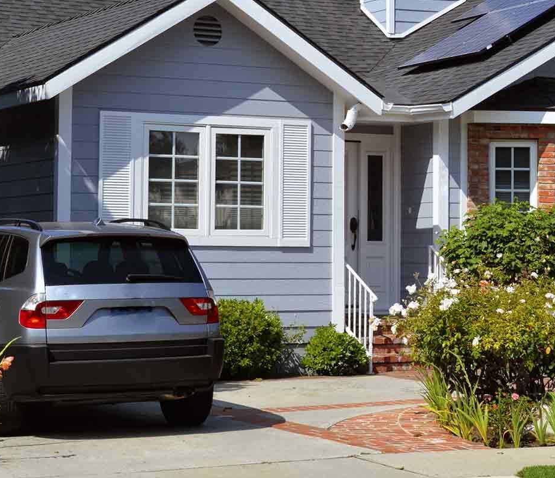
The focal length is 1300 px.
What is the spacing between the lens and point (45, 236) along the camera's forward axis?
10524 mm

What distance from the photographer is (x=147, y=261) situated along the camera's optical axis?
1076 centimetres

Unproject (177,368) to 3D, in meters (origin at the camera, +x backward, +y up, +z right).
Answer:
(-10.47, -1.04, -0.80)

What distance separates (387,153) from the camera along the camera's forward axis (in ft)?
58.8

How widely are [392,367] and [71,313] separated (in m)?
6.70

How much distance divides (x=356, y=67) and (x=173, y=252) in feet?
28.9

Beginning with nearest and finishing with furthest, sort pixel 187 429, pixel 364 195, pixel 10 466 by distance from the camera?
pixel 10 466, pixel 187 429, pixel 364 195

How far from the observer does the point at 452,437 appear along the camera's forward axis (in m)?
10.8

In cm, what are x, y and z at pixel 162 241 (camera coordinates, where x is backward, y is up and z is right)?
(-1085, -2, -96)

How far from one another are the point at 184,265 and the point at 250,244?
4724mm

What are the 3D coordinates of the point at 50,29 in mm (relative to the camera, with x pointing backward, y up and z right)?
(-19094, 3094, -3347)

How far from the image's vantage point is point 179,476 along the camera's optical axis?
29.3 feet

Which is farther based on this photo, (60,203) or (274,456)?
(60,203)

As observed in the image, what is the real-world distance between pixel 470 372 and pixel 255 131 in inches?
213

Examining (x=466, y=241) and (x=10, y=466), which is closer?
(x=10, y=466)

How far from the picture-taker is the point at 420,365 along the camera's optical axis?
38.6ft

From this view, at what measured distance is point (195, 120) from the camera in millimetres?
15278

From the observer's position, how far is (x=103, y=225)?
11.1 m

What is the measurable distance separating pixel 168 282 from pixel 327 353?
5141 millimetres

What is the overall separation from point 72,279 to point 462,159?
8048 millimetres

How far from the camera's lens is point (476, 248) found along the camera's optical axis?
15.9 m

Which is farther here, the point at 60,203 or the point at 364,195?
the point at 364,195

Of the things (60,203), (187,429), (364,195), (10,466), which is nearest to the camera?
(10,466)
